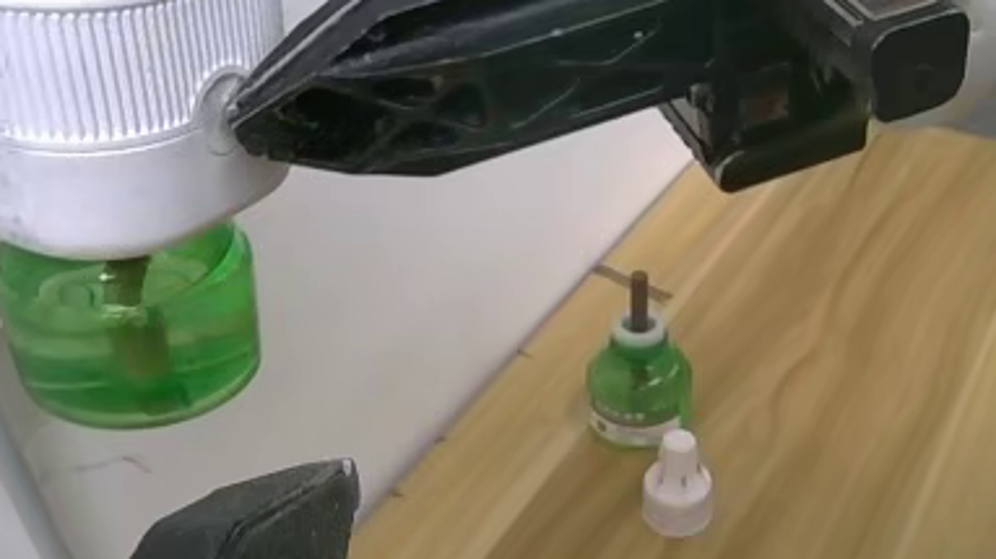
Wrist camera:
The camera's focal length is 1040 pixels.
Question: how long is the liquid bottle at 641,378 actually, not in the image
No need to be exact.
Answer: 7 cm, roughly.

Question: Longest side of the small white cap — how long? No need to be exact.
Answer: About 4 cm, I think.

Question: What's the minimum gripper opening that fits around the liquid bottle at 641,378? No need to be exact.
Answer: Somewhere near 4 cm.

Question: Please identify which of the small white cap and the green bottle at 131,318 is nearest the camera.
Answer: The green bottle sits closer.

